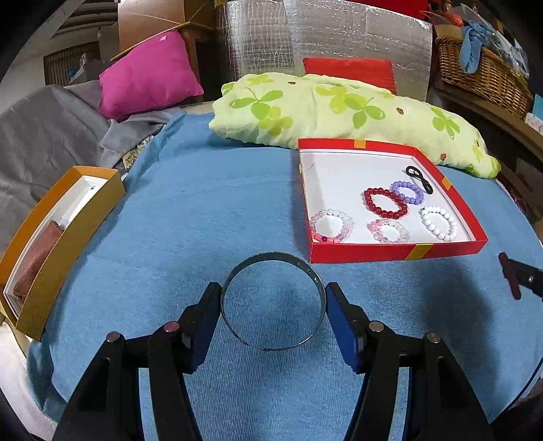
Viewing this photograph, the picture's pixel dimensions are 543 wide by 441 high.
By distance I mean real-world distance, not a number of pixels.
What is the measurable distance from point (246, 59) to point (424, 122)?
0.85 metres

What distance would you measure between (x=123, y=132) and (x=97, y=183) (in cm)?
20.6

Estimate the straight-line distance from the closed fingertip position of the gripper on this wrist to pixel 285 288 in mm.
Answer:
68

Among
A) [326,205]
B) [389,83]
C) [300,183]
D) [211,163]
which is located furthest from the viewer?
[389,83]

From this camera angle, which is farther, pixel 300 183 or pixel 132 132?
pixel 132 132

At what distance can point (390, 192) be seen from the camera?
0.879 ft

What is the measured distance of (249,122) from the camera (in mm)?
368

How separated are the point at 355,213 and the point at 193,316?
23.2 cm

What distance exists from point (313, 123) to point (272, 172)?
14.2 cm

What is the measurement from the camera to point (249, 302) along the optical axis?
0.19 metres

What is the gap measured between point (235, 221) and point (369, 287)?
0.18m

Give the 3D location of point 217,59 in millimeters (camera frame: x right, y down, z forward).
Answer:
(-261, -833, 715)

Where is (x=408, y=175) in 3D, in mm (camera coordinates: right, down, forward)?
(252, -106, 312)

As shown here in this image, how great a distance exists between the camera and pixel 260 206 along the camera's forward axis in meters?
0.28

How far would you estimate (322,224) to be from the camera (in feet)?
0.81

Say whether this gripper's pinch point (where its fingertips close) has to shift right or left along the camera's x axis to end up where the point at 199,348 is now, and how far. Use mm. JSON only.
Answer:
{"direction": "left", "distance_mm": 29}

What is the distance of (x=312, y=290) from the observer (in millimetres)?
191

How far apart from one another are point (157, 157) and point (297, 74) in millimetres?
762

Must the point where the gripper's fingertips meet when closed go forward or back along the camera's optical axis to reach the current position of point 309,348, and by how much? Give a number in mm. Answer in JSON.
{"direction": "forward", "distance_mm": 22}

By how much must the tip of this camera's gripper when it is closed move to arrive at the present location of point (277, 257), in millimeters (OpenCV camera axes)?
(4, -19, 6)

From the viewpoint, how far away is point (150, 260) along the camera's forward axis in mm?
227

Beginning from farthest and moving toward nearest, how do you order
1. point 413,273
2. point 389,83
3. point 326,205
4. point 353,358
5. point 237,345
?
point 389,83
point 326,205
point 413,273
point 237,345
point 353,358

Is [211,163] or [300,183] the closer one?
[300,183]

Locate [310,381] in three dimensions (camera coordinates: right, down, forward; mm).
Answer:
(31, 118, 133)

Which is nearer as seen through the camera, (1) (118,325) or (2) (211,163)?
(1) (118,325)

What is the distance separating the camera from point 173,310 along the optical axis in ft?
0.60

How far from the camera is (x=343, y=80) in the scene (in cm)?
59.3
